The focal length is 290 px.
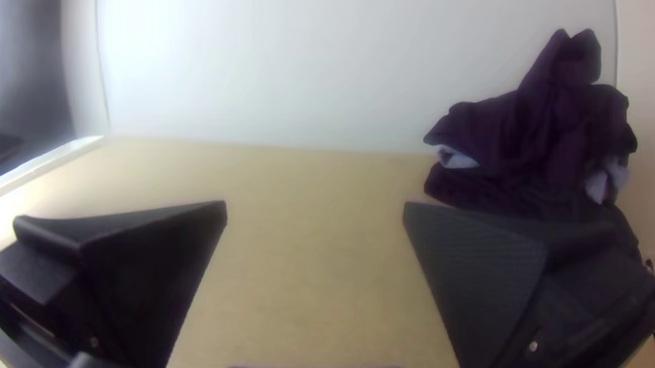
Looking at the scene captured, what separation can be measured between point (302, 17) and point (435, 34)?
0.320 metres

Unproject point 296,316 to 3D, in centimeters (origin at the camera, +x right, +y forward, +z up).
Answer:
(-2.7, 23.9, -12.1)

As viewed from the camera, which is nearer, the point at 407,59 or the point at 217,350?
the point at 217,350

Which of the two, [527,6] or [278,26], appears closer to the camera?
[527,6]

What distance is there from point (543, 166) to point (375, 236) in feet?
0.677

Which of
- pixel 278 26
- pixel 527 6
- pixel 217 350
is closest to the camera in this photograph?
pixel 217 350

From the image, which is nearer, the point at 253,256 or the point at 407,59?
the point at 253,256

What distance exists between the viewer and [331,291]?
0.264 m

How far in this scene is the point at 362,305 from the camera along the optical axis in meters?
0.247

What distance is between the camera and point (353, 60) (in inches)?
24.26

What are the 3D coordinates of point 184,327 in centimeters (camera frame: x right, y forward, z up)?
(-12.8, 21.6, -13.9)

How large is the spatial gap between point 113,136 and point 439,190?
4.586ft

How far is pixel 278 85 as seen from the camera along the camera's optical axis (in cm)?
70.2

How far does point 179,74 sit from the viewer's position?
791 millimetres

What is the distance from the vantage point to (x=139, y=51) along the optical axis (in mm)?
813

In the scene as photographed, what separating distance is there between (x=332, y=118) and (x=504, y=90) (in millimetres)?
430

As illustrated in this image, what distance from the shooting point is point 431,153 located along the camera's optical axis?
66.4 centimetres

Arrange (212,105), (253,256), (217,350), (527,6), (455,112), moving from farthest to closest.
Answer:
(212,105) > (527,6) > (455,112) > (253,256) > (217,350)

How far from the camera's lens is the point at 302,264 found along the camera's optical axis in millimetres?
302

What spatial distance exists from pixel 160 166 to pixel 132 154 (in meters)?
0.178

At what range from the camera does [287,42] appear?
0.643 m

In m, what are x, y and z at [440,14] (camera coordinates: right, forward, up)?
(0.253, 0.507, 0.358)

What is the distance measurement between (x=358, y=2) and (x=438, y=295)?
0.642 meters
